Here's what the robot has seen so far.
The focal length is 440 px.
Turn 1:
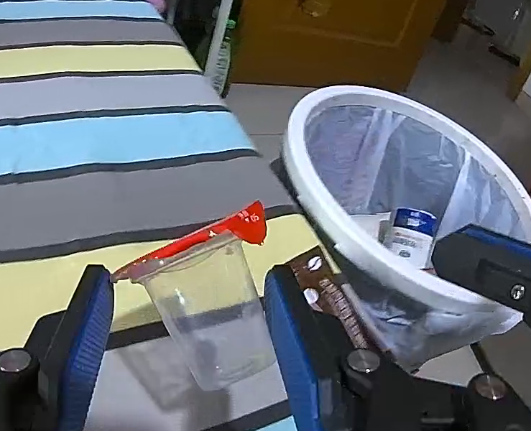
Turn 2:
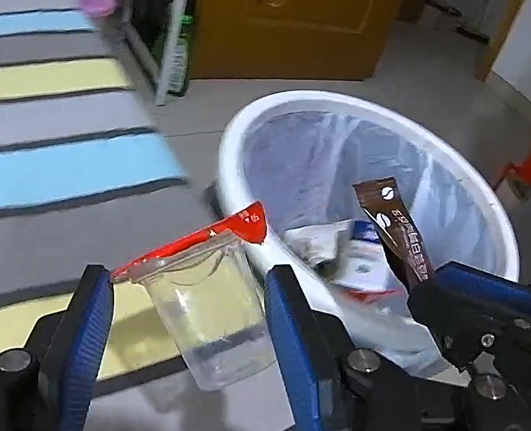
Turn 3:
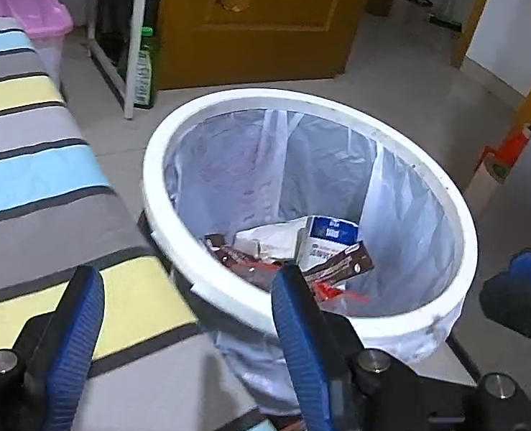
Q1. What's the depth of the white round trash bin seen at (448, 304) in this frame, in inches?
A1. 9.7 in

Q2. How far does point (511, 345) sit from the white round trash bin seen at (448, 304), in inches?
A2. 27.6 in

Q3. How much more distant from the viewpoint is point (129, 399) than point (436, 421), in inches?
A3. 3.7 in

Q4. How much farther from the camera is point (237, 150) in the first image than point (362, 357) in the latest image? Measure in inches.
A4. 7.9 in

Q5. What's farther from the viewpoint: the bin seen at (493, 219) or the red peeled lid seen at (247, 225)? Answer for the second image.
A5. the bin

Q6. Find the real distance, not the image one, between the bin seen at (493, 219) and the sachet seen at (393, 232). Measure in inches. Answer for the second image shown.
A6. 8.0 in

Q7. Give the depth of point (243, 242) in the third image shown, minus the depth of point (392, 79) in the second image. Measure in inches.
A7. -56.4 in

